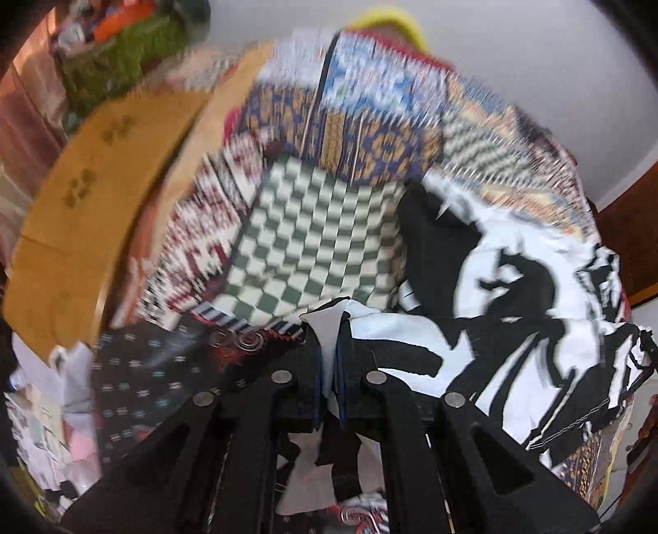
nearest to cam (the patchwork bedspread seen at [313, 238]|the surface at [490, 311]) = surface at [490, 311]
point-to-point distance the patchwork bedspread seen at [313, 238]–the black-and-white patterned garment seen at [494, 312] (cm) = 18.1
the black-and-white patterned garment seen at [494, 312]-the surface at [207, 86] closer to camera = black-and-white patterned garment seen at [494, 312]
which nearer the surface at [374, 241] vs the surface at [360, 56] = surface at [374, 241]
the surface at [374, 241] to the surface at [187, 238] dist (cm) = 17.7
